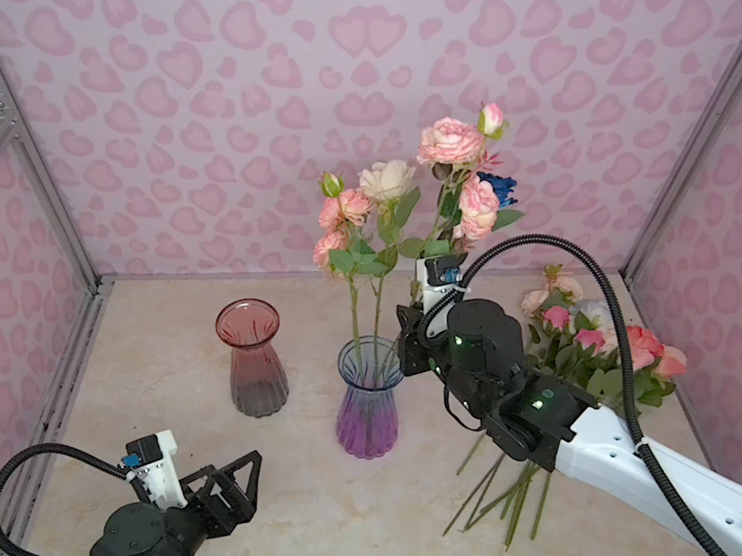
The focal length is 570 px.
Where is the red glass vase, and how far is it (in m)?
(259, 387), 0.939 m
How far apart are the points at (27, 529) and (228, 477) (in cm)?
47.6
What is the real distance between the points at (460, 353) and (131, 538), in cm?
36.5
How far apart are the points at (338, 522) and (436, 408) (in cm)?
27.1
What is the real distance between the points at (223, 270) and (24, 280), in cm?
39.2
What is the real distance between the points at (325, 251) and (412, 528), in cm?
45.3
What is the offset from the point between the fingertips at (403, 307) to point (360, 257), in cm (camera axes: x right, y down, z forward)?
-5.9, -6.7, -0.3
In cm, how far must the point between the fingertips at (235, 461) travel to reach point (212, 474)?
9.3
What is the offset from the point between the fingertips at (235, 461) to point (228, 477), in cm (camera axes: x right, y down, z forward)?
0.9, -0.5, -9.5
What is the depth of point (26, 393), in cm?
104.3
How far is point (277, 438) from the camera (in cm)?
99.6
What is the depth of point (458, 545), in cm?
87.0
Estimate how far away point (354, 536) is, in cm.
88.1
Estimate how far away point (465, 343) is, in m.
0.55
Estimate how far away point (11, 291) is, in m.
1.00
